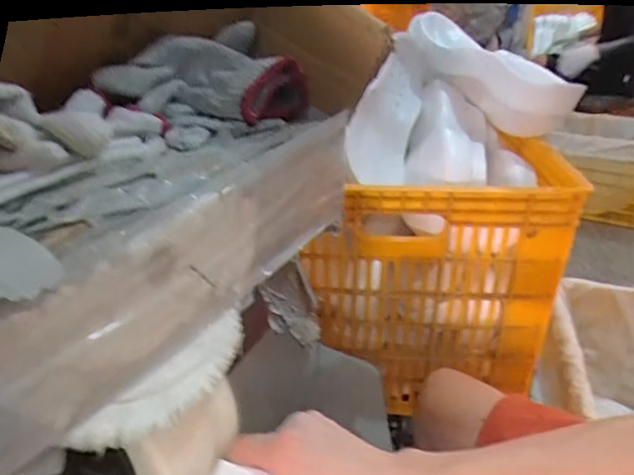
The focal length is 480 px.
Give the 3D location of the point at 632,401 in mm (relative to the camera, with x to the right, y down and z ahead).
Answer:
(823, 427, 1247)

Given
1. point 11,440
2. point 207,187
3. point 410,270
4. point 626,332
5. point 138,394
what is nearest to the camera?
point 11,440

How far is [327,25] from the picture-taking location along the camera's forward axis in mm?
414

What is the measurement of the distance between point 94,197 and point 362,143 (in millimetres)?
541

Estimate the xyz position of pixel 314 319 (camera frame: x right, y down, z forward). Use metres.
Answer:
(-0.003, 0.106, 0.618)

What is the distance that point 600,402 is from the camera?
3.957ft

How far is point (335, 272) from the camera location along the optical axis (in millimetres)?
707

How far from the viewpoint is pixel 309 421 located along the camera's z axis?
33.6 centimetres

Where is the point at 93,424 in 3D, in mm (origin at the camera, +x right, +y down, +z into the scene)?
(-112, 94, 240)

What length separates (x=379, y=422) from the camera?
1.989ft

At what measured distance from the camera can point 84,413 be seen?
236 mm

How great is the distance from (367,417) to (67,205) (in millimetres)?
483

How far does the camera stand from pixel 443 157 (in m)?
0.771

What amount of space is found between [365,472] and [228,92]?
12.90 inches

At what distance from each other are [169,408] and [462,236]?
1.549ft

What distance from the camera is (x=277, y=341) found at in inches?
24.21

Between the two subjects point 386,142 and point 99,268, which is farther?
point 386,142

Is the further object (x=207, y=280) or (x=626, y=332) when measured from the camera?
(x=626, y=332)

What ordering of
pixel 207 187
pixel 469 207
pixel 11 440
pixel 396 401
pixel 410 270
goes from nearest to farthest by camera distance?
pixel 11 440
pixel 207 187
pixel 469 207
pixel 410 270
pixel 396 401

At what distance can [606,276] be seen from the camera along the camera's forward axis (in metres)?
2.168

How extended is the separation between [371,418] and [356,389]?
44mm

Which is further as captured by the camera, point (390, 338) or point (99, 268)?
point (390, 338)

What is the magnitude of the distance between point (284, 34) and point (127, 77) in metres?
0.193
